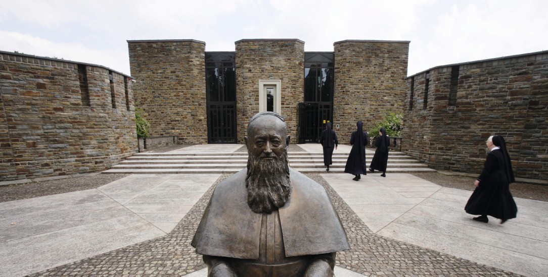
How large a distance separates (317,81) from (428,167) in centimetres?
858

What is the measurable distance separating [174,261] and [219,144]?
12.0 metres

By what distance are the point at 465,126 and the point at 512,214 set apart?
5177 millimetres

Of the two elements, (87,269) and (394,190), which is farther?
(394,190)

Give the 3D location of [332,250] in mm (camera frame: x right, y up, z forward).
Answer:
(388, -739, 1412)

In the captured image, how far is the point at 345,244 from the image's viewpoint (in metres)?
1.45

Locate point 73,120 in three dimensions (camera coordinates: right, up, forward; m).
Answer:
(-7.22, 0.64, 7.70)

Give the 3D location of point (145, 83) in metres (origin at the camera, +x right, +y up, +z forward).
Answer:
(-8.31, 3.56, 13.85)

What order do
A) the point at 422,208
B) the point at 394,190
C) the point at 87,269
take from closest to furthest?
the point at 87,269
the point at 422,208
the point at 394,190

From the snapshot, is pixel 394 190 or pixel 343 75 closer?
pixel 394 190

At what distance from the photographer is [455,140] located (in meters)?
8.12

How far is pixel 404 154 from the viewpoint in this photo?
32.4 ft

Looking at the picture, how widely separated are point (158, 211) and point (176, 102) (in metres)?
10.9

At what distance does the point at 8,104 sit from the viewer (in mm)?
6848

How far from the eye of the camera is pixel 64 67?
297 inches

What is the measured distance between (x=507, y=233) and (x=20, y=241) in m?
8.14

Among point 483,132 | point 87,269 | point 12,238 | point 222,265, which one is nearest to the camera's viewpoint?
point 222,265

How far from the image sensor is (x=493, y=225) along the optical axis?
3998 millimetres

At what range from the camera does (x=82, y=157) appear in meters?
7.93

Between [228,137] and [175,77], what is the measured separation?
5.16 meters

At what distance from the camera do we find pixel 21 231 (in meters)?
3.78

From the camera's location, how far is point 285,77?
13.8 metres

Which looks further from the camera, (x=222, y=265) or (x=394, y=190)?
(x=394, y=190)
